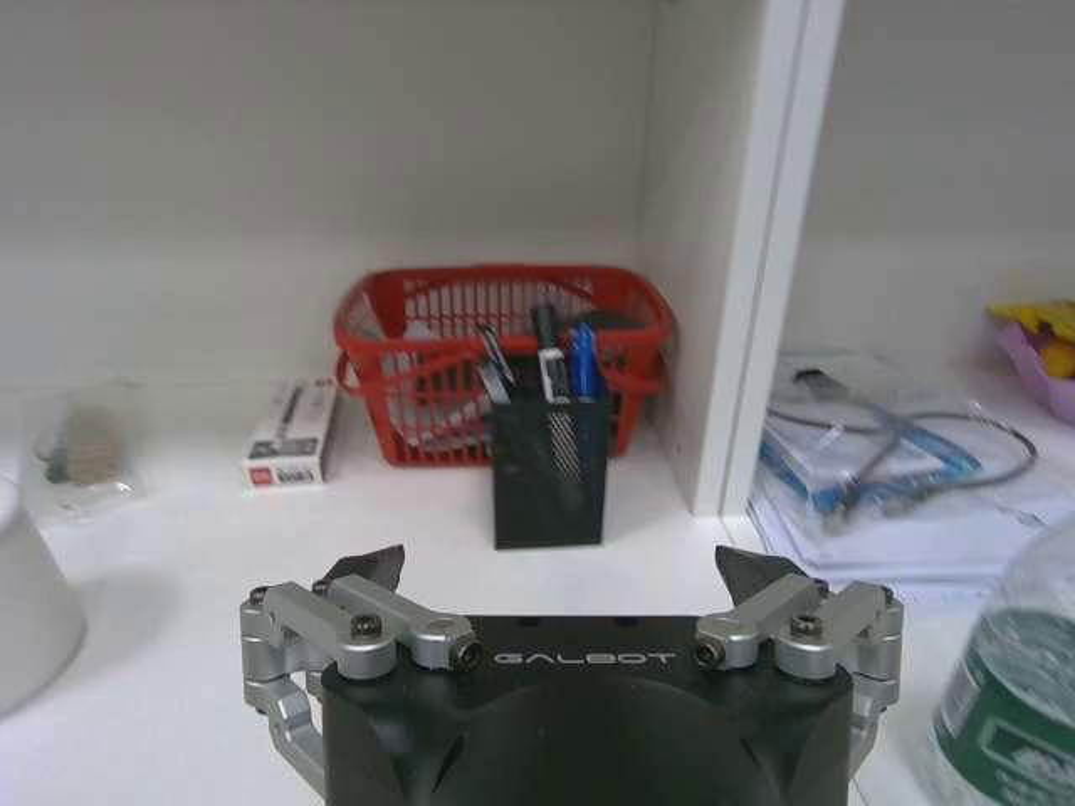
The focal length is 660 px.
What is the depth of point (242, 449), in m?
0.543
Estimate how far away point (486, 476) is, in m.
0.507
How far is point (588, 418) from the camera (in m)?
0.388
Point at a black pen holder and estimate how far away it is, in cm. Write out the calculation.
Pixel: (548, 467)
Opposite edges: (492, 467), (607, 467)
Size in the image = 607 - 492 = 115 px
Actual size ≈ 7.0 cm
Depth = focal length × actual size / size in the image = 660 × 7.0 / 115 = 40.2 cm
